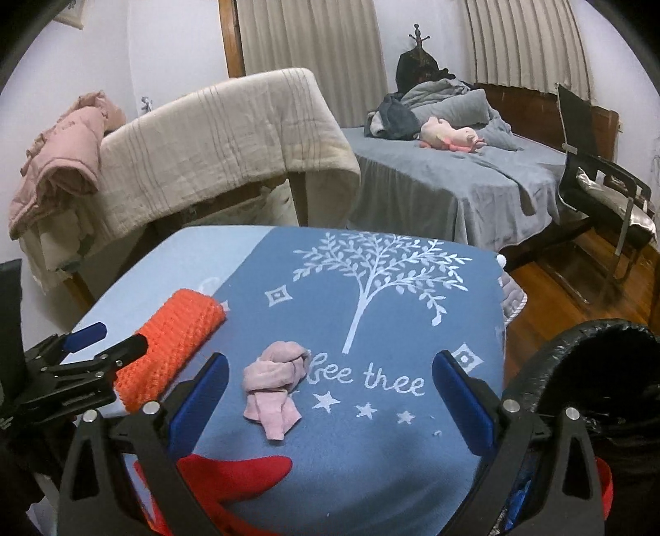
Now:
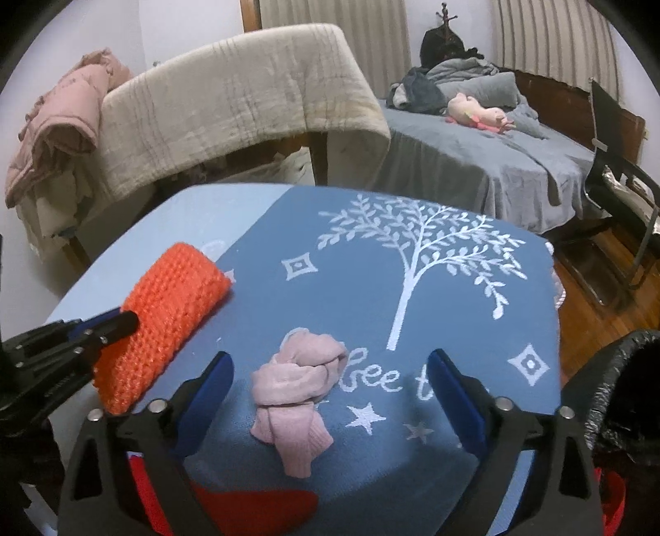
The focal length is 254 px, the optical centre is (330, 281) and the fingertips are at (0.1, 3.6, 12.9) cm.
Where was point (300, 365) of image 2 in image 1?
[275, 361]
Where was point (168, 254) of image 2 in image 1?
[173, 298]
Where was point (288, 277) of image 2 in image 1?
[270, 305]
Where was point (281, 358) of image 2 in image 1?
[263, 358]
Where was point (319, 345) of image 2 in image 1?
[287, 347]
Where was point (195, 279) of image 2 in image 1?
[197, 309]
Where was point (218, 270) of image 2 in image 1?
[215, 302]
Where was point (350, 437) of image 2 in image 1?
[315, 415]
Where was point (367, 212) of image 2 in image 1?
[333, 247]
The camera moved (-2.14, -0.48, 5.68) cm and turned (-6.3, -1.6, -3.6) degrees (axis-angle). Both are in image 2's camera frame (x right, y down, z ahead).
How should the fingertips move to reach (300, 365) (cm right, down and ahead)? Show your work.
Same point in image 1: (275, 361)
Lens distortion: small
Corrected for the turn = (275, 361) rotated by (6.3, 1.6, 3.6) degrees = (280, 328)
Disparity in y = 328 - 365 = -37 px
Pixels from centre = 328 - 281 = 47 px
Depth = (focal length · move down - pixels from centre · move ahead) / disparity = (254 · (-0.48) - 47 · 5.68) / (-37) = (-121.92 - 266.96) / (-37) = -388.88 / (-37) = 10.5 cm
Right of the camera = (x - centre x) · depth / focal length = (300 - 330) · 10.5 / 254 = -1.2 cm
Down from the camera = (y - centre y) · depth / focal length = (365 - 281) · 10.5 / 254 = 3.5 cm
From the fingertips = (right, down, depth) - fingertips = (-1.2, 3.5, 10.5) - (0.1, 3.6, 12.9) = (-1.3, -0.1, -2.4) cm
Would closing now pinch that exact spot? yes
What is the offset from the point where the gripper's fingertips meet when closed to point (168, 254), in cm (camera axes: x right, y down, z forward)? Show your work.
Same point in image 1: (173, 298)
Lens distortion: too large to triangulate
Depth ≈ 19.0 cm
Right of the camera ≈ -14.2 cm
Down from the camera ≈ -2.4 cm
From the fingertips = (right, down, depth) - fingertips = (-14.2, -2.4, 19.0) - (0.1, 3.6, 12.9) = (-14.3, -6.0, 6.1) cm
Would closing now pinch that exact spot? no
